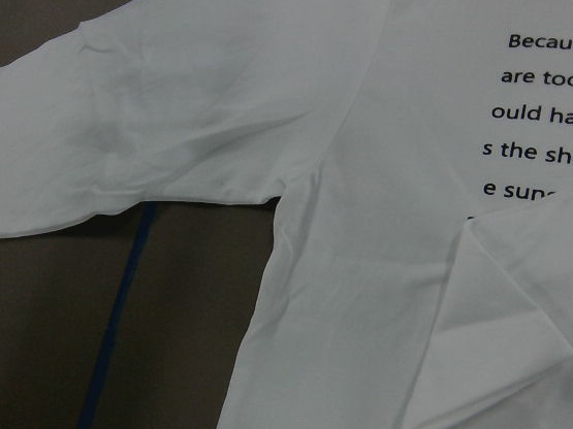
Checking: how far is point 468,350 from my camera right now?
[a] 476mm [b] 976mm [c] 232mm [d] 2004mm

c

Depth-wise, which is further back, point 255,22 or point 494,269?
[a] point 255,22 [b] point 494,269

a

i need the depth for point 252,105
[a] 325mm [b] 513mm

a

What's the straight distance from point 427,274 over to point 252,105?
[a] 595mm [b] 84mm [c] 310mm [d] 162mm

d

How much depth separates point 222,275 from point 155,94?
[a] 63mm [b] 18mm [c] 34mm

a

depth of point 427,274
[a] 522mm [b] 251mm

b

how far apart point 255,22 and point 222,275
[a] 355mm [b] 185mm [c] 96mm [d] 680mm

b

